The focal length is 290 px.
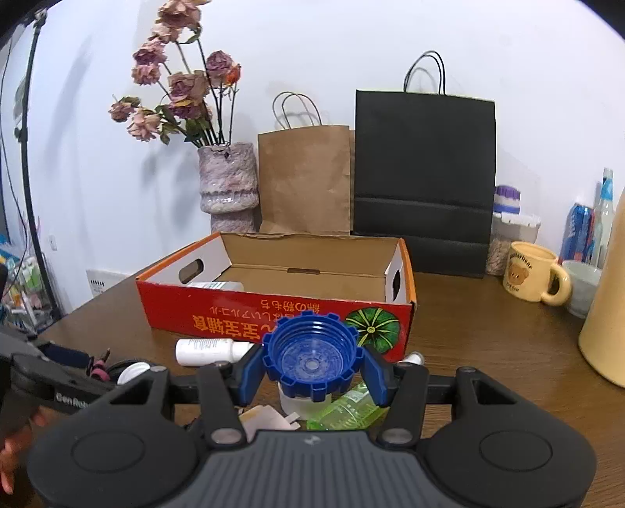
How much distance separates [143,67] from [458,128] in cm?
65.1

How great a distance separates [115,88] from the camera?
641mm

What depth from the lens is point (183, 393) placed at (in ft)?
0.285

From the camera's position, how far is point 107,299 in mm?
423

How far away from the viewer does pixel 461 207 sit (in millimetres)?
442

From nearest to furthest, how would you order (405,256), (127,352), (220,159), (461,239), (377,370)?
(377,370), (127,352), (405,256), (461,239), (220,159)

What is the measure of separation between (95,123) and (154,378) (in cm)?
116.0

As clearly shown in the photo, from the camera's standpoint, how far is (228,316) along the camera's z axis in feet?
0.987

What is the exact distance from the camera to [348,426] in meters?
0.185

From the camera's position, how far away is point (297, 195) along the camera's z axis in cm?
57.0

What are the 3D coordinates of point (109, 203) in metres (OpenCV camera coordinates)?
(-0.734, -0.287, 0.833)

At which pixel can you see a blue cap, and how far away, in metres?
(311, 358), 0.140 metres

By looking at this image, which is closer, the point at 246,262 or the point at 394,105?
the point at 394,105

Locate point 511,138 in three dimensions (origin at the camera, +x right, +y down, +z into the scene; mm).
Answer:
(415, -302, 447)

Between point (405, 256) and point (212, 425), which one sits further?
point (405, 256)

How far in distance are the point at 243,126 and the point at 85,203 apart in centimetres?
81.1

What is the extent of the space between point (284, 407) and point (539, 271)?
0.424m

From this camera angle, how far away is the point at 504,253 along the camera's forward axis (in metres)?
0.453

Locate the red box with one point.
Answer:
(274, 313)
